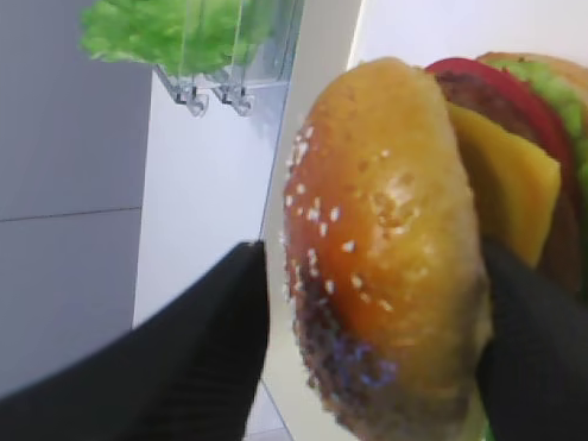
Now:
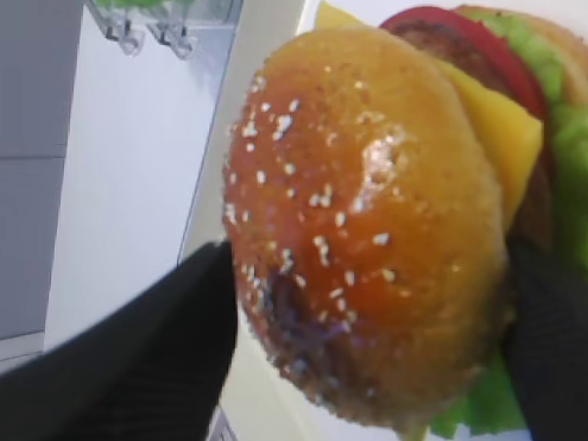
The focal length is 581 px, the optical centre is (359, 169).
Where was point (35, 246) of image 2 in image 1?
[115, 294]
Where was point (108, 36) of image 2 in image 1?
[177, 101]
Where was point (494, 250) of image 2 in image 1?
moved
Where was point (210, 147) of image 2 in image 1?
[271, 194]
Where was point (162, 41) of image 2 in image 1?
[224, 100]
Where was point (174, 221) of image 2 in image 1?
hidden
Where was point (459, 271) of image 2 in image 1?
moved
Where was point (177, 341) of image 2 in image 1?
on the gripper
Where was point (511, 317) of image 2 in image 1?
on the gripper
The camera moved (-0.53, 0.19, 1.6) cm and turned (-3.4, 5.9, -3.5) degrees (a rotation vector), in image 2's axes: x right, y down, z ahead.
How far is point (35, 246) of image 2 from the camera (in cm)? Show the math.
Match in image 1: (115, 294)
Lens distortion: small
With the camera's turn undone = (115, 294) rotated by (3.4, -5.9, 3.5) degrees = (38, 246)
Shift in x = 38 - 35 = 3 px, too small to triangulate
Depth by eye ~ 112.2 cm
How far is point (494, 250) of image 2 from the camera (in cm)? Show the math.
Match in image 1: it moved, so can't triangulate
Depth by eye ~ 9.7 cm
